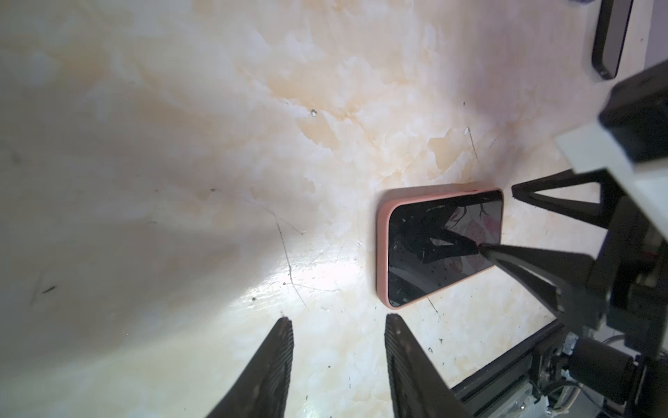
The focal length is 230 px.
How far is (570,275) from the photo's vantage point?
0.468 ft

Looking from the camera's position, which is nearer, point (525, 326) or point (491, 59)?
point (491, 59)

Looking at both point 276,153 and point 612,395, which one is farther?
point 612,395

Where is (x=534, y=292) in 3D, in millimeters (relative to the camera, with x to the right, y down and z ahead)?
(155, 68, 183)

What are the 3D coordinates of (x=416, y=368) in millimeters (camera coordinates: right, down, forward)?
(22, 45, 66)

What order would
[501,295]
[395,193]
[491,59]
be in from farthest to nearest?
[501,295], [491,59], [395,193]

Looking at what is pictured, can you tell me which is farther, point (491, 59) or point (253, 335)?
point (491, 59)

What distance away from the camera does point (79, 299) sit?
0.095m

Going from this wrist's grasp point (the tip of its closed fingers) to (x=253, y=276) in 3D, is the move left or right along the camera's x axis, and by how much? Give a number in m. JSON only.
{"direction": "left", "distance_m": 0.045}

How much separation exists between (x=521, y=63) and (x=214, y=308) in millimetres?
326

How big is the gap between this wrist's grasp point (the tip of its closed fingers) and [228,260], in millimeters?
65

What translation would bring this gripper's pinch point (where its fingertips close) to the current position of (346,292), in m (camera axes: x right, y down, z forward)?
(0.007, 0.008, 0.065)

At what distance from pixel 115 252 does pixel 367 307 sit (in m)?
0.145

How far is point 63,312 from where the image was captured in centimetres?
9.3

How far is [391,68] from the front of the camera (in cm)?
15.7

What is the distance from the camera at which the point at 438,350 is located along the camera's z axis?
21.6 centimetres

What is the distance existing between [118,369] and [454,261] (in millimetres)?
218

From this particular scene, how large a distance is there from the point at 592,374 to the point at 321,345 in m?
0.412

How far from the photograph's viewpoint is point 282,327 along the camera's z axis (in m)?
0.083

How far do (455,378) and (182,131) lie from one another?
0.301m

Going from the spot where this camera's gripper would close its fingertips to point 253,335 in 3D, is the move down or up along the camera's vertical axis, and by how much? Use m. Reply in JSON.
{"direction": "down", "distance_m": 0.020}

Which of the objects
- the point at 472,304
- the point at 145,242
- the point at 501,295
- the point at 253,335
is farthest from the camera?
the point at 501,295

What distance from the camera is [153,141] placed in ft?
0.330

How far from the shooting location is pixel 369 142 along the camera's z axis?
0.155 m

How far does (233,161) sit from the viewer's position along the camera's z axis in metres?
0.116

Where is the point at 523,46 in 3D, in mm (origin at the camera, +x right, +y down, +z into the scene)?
(184, -142, 231)

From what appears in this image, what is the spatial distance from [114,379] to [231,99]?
129 mm
